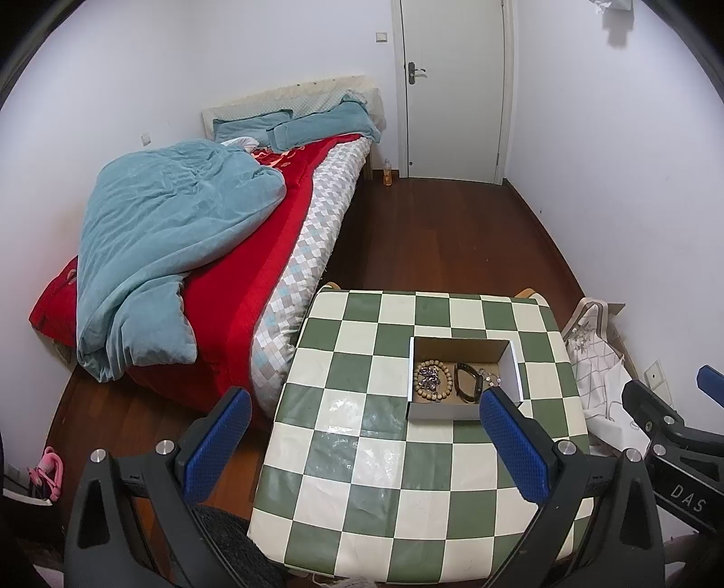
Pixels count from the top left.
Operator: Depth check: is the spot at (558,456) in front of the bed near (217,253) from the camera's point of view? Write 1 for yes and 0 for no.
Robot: 1
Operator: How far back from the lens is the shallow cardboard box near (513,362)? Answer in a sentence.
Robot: Its depth is about 15.8 inches.
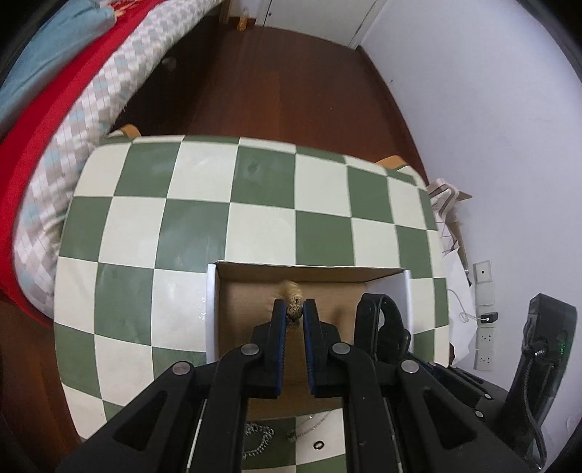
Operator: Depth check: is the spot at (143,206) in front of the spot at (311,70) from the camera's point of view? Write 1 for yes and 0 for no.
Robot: 1
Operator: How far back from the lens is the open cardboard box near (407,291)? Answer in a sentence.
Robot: Its depth is about 7.7 inches.
